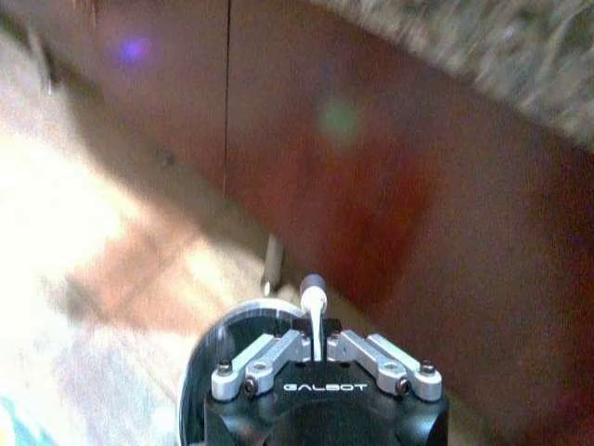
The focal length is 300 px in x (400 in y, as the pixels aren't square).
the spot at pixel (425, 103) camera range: 38.7 cm
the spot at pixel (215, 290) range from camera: 81.3 cm
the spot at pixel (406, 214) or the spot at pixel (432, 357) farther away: the spot at pixel (432, 357)
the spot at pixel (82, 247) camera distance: 80.7 cm
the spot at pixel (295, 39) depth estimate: 45.0 cm
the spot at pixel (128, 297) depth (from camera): 75.5 cm
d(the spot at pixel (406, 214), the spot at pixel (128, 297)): 67.4 cm
